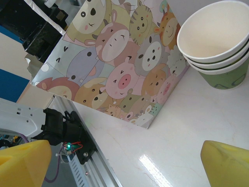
Distance from the fingertips to the bag located at (116,66): 0.145 m.
